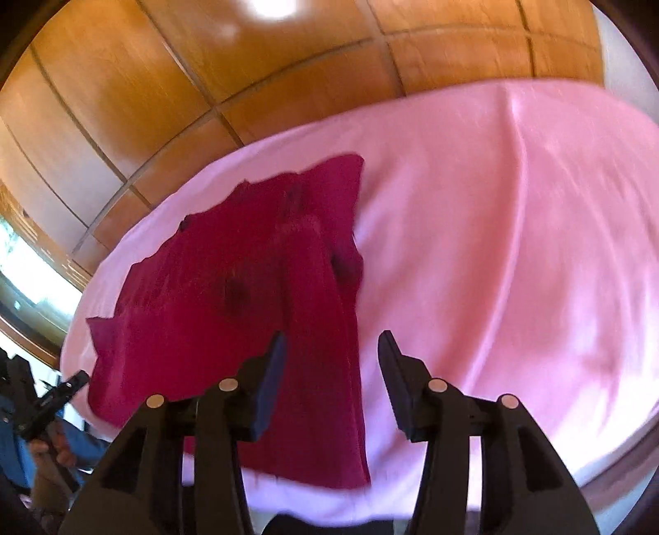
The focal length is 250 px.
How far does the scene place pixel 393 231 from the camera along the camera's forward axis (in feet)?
0.740

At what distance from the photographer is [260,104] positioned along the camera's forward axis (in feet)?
1.463

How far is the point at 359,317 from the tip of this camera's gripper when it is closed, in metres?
0.070

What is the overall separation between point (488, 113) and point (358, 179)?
279 millimetres

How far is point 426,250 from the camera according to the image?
203mm

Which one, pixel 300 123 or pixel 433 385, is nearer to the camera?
pixel 433 385

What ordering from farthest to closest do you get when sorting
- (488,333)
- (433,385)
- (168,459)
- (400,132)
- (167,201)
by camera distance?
(167,201), (400,132), (488,333), (433,385), (168,459)

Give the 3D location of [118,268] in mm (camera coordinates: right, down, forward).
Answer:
(-608, -28, 555)

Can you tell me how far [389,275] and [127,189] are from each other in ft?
2.660

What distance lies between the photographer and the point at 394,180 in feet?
0.863

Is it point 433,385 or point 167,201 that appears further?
point 167,201

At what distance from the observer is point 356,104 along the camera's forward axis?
45.8 centimetres

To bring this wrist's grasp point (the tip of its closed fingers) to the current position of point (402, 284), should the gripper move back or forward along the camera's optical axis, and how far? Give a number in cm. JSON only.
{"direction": "forward", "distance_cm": 6.5}

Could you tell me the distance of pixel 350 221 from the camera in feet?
0.782

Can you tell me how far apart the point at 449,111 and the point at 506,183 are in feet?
0.668

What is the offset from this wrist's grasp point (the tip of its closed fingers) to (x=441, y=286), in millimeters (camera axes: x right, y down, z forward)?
(87, -30, 52)

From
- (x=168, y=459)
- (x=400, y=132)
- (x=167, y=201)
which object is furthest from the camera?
(x=167, y=201)

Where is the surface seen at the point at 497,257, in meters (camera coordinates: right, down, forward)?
(0.141, -0.017, 0.176)

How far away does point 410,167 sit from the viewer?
0.266 m

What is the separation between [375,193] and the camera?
0.261 m

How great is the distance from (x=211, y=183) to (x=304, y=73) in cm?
32.0

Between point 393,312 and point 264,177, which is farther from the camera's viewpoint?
point 264,177

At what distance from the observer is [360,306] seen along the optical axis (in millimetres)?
200

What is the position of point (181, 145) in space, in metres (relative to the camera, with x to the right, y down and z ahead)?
(-0.367, -0.333, 0.500)

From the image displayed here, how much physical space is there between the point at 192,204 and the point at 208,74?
30.3cm

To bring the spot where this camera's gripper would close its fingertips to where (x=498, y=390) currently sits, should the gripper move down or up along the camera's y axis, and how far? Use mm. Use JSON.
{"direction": "down", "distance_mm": 41}

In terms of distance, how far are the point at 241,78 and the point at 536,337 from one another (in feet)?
2.058
